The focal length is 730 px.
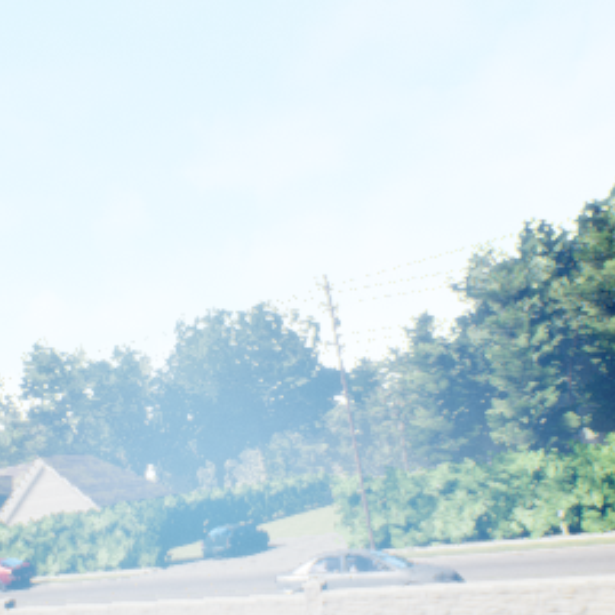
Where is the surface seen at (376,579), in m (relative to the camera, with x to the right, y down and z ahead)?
(1.66, 7.22, 18.95)

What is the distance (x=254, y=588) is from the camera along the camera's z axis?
2565cm

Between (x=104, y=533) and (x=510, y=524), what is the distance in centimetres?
2075

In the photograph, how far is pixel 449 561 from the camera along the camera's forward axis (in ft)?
88.5

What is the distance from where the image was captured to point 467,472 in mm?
30694

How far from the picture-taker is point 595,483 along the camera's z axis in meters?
29.5

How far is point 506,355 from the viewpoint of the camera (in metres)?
84.1

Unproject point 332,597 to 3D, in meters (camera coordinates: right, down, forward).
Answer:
(0.47, 6.60, 16.04)

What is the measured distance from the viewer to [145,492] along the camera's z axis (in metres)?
55.4

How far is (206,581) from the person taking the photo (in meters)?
28.9

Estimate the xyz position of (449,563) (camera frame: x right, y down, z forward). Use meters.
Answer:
(4.82, 9.33, 26.41)

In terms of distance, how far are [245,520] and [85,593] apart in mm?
31869

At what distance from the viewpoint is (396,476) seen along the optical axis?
32032mm

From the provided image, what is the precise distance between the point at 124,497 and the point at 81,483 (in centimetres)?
355

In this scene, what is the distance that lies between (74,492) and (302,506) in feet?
94.6

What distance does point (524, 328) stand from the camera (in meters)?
85.2
